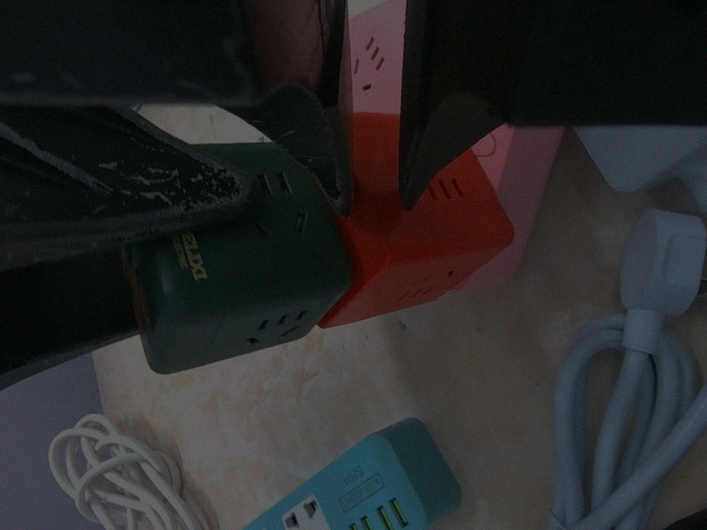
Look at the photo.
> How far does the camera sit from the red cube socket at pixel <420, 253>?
approx. 5.8 inches
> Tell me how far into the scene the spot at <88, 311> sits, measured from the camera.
approx. 6.6 inches
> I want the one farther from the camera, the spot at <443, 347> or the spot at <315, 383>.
the spot at <315, 383>
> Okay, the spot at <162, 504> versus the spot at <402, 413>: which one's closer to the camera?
the spot at <402, 413>
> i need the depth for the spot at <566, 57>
approx. 1.2 inches
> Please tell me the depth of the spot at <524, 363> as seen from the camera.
approx. 8.3 inches
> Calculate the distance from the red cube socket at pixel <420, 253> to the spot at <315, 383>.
approx. 6.9 inches
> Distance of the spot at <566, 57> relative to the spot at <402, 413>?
approx. 9.5 inches
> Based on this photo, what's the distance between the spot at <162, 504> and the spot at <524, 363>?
approx. 12.1 inches
